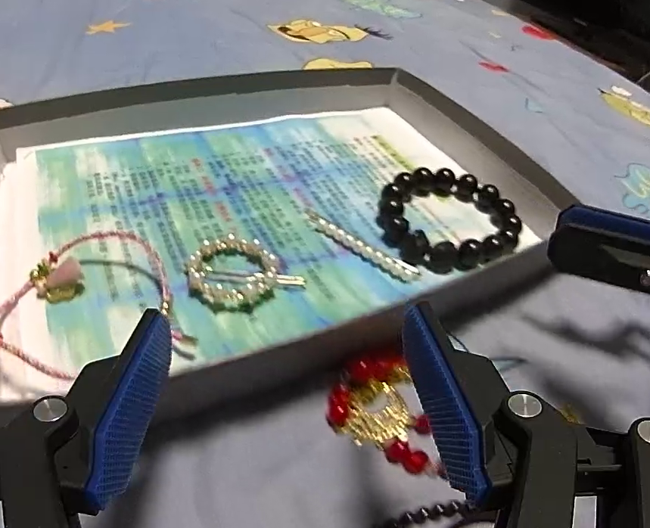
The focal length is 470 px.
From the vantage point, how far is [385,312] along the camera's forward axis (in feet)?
0.519

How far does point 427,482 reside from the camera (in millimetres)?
147

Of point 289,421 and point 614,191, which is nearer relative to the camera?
point 289,421

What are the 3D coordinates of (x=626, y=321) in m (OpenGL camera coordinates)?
(0.167, -0.038, -0.220)

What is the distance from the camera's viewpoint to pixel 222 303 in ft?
0.624

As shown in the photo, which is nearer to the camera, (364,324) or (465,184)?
(364,324)

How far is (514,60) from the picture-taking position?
0.561m

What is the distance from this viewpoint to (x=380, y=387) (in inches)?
6.82

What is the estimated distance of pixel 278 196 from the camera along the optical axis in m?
0.251

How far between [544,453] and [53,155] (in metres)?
0.273

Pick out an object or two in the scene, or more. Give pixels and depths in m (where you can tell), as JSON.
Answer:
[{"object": "straight pearl clip", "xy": [362, 246], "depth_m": 0.227}, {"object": "green-and-blue printed sheet", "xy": [213, 170], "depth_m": 0.256}, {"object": "black bead bracelet", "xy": [449, 219]}, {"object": "pink cord bracelet", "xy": [76, 284]}, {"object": "cartoon-print bedspread", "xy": [213, 19], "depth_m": 0.475}, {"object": "dark beaded strand", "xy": [408, 520]}]

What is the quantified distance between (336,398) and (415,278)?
0.081 meters

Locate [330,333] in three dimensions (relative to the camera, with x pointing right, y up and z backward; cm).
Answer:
(0.2, -2.2, -14.8)

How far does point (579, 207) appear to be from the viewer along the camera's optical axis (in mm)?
167

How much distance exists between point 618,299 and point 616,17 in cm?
143.7

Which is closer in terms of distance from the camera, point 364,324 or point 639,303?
point 364,324

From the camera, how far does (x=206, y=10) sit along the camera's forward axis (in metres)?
0.502

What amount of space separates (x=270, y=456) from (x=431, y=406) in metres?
0.071
